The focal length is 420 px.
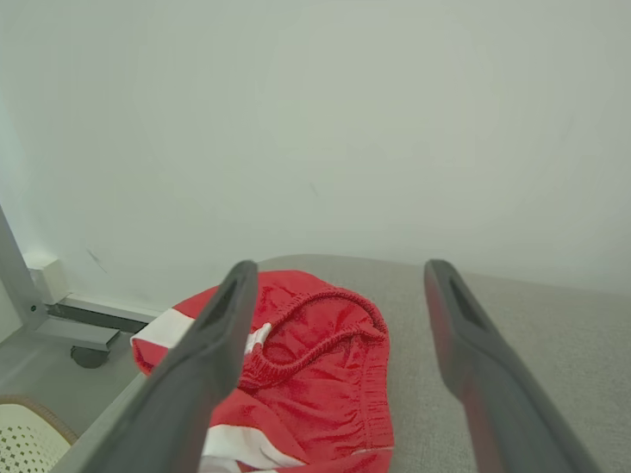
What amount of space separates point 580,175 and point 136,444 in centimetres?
55.8

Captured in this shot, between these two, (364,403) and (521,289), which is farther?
(521,289)

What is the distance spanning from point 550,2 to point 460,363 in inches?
19.65

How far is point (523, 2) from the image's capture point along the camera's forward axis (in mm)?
445

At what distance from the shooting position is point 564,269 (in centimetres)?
53.5

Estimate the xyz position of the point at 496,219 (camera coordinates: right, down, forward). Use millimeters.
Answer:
(238, -23, 539)

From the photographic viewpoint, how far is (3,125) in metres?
0.759

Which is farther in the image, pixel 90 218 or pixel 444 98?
pixel 90 218

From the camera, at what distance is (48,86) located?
27.39 inches

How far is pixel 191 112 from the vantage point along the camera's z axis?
2.058 ft

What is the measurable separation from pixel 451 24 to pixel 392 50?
0.070m

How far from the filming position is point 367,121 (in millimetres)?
547

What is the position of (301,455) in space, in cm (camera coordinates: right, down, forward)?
(-0.8, 12.5, 22.9)

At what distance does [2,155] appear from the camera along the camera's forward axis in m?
0.775

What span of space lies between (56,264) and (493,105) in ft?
2.808

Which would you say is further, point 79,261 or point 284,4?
point 79,261

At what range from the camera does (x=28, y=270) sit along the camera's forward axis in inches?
32.43

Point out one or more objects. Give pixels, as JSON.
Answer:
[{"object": "small white scrap", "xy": [259, 337]}]
